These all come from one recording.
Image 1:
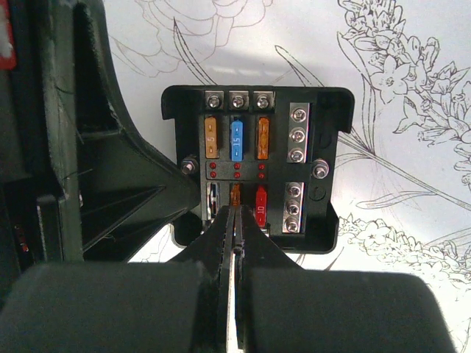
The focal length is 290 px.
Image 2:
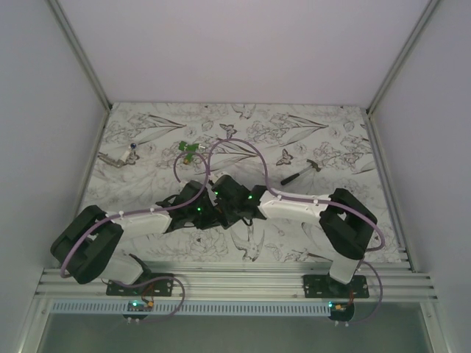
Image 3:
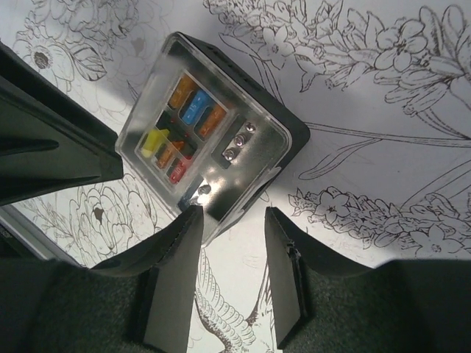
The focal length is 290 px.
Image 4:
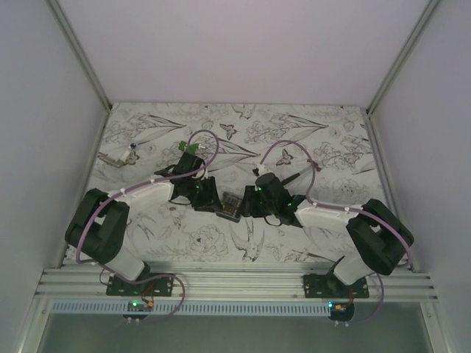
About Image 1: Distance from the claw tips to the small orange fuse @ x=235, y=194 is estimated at 1 cm.
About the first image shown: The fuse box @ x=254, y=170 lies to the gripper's right.
